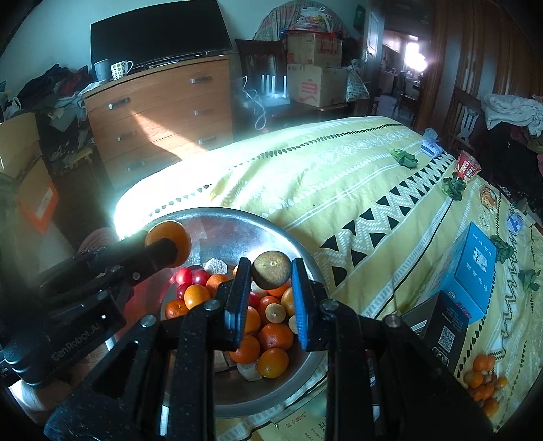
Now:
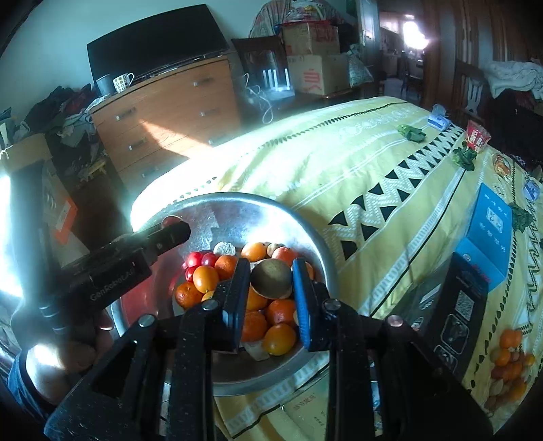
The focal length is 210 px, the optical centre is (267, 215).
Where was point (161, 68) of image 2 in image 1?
[160, 60]
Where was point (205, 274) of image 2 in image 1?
[197, 293]
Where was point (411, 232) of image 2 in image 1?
[398, 261]
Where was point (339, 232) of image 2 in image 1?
[330, 257]
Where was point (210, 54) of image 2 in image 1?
[212, 52]
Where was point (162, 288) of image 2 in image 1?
[150, 302]
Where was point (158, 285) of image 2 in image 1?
[147, 299]
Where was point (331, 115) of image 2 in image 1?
[327, 131]
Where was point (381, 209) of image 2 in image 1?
[370, 235]
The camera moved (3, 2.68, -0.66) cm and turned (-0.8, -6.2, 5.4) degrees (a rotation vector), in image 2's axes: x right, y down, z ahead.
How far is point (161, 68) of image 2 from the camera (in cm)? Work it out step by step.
In image 1: (160, 60)
Lens distortion: too large to triangulate
Depth ≈ 81.5 cm
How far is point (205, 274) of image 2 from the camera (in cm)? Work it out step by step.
In image 1: (197, 293)
Lens distortion: too large to triangulate
Depth ≈ 26.0 cm
